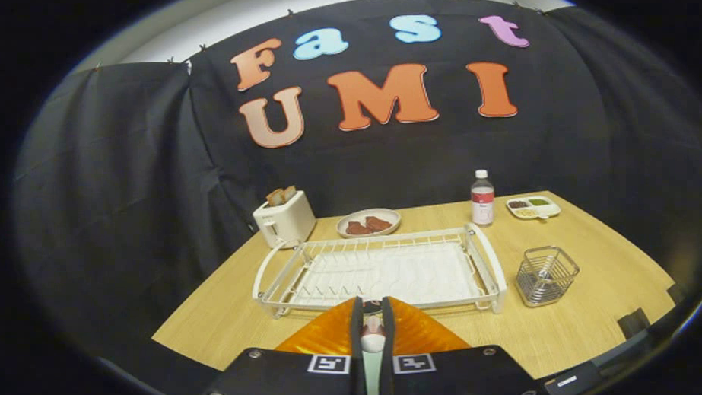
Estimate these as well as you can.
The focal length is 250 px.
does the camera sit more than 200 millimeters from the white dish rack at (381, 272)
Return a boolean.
true
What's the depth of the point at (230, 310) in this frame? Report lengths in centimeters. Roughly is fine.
Roughly 48 centimeters from the viewpoint.
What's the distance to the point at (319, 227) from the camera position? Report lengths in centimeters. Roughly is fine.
Somewhere near 84 centimeters.
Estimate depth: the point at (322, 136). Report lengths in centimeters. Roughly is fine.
Roughly 87 centimeters from the viewpoint.
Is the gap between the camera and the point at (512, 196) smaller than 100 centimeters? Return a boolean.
true
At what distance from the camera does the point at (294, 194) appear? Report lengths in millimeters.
Its depth is about 761 millimeters.
